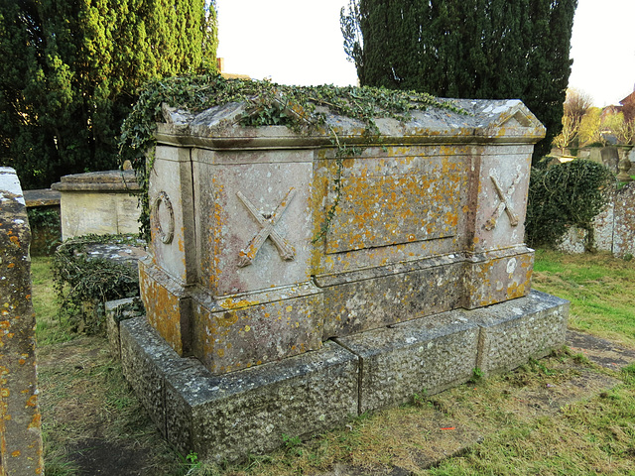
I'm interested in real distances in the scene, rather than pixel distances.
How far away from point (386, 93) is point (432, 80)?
7030 millimetres

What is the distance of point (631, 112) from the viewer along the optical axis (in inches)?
1123

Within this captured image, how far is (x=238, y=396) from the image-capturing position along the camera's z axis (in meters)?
2.52

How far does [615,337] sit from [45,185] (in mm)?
10045

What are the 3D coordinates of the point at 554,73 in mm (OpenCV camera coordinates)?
(4989, -3462, 9961)

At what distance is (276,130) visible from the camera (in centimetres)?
261

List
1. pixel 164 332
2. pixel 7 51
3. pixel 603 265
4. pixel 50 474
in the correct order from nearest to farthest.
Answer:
1. pixel 50 474
2. pixel 164 332
3. pixel 603 265
4. pixel 7 51

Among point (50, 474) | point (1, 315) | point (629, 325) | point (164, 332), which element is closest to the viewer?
point (1, 315)

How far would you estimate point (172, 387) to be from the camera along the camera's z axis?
259 cm

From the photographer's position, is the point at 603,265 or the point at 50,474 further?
the point at 603,265

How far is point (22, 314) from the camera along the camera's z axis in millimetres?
1775

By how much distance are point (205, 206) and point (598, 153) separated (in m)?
19.3

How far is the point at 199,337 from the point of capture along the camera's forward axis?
278 cm

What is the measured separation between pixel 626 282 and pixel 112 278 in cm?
632

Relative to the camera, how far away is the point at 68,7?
337 inches

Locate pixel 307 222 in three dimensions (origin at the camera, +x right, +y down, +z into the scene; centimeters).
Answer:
(-6, -9, 288)

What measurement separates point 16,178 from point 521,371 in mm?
3615

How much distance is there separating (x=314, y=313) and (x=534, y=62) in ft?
29.8

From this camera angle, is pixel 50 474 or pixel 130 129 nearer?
pixel 50 474

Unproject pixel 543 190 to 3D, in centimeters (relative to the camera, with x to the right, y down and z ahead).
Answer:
(379, -79, 794)

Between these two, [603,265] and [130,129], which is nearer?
[130,129]

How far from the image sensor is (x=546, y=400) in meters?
3.32

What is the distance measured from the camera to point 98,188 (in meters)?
7.00
